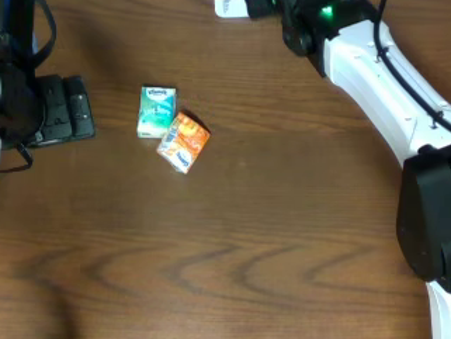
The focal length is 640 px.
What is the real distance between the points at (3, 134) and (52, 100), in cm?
15.1
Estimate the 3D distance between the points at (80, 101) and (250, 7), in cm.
27.5
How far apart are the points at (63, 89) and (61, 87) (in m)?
0.003
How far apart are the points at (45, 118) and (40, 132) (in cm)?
1.5
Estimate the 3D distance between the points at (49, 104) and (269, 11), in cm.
32.8
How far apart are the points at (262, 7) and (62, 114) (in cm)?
31.6
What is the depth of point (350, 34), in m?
0.632
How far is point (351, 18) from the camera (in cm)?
64.6
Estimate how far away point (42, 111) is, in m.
0.623
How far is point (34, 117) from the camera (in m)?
0.594
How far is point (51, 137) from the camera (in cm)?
63.8
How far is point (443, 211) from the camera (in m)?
0.520
